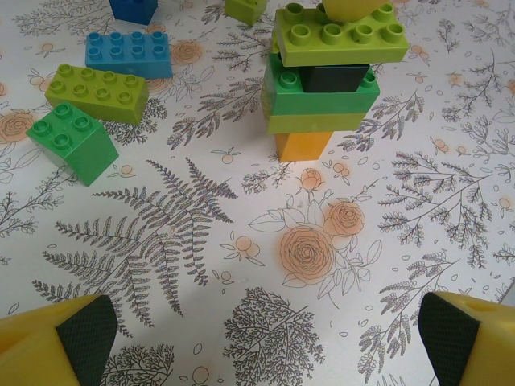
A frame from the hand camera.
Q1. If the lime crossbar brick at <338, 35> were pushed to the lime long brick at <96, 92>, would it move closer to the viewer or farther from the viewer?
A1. farther

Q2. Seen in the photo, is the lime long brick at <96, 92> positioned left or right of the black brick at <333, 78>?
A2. left

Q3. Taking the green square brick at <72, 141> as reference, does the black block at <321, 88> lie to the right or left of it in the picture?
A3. right

